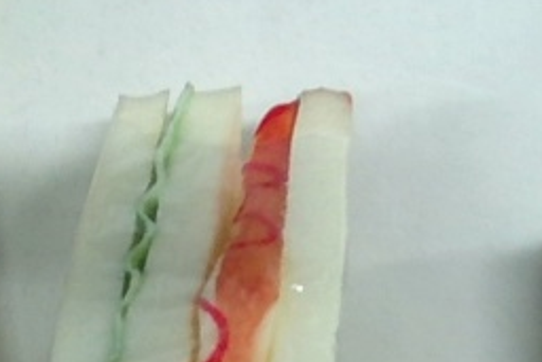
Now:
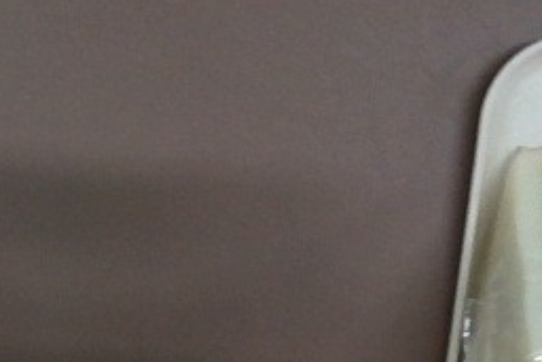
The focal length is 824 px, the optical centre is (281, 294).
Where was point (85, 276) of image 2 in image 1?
out of view
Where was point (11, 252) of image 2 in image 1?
out of view
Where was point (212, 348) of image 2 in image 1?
out of view
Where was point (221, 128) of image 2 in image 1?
out of view
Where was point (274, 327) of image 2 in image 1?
out of view
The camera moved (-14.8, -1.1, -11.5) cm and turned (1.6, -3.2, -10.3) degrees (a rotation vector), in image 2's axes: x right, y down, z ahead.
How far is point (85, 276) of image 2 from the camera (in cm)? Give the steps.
In image 1: out of view, so can't triangulate
Depth ~ 35.1 cm
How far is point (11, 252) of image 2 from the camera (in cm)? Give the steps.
In image 1: out of view, so can't triangulate
Depth ~ 35.0 cm
